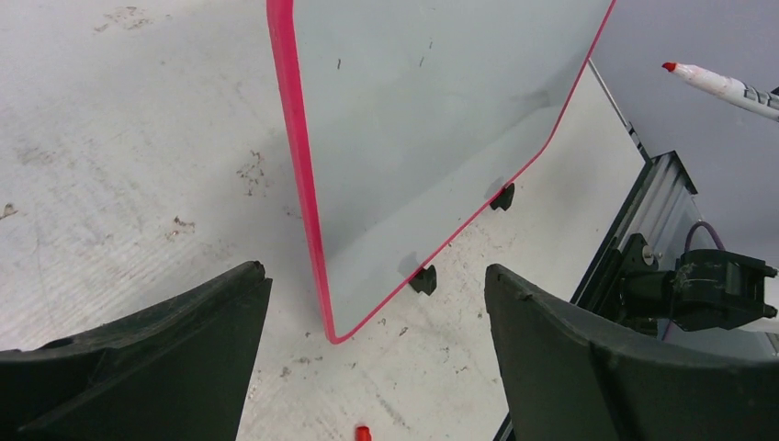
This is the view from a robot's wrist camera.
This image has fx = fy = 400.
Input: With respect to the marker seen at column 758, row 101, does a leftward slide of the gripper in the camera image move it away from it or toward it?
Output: Away from it.
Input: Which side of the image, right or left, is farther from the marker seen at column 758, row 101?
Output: Left.
